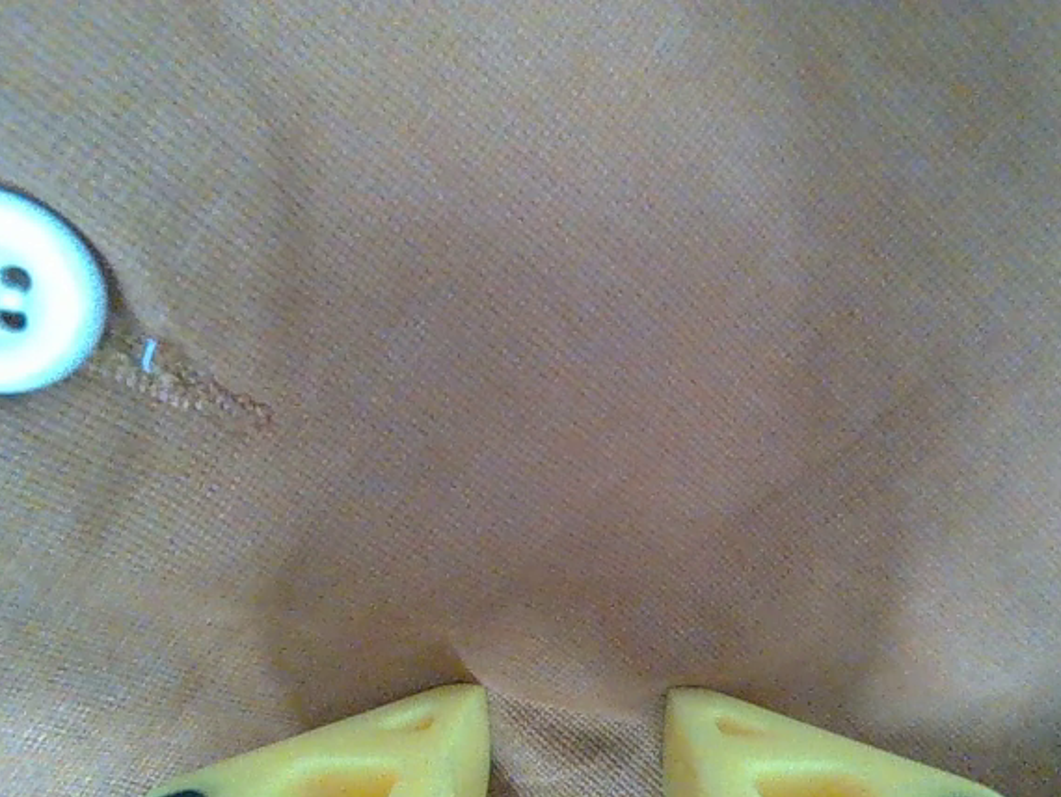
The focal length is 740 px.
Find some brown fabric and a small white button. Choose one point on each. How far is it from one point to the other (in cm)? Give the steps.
Brown fabric: at (628, 349), depth ≈ 7.5 cm
Small white button: at (49, 297), depth ≈ 6.6 cm
Gap across the image ≈ 5.3 cm
Depth gap = 7.5 − 6.6 = 0.9 cm
Straight-line distance = √(gap across the image² + depth gap²) = √(5.3² + 0.9²) = 5.4 cm
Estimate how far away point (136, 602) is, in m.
0.08
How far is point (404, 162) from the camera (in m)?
0.07
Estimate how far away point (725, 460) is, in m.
0.08
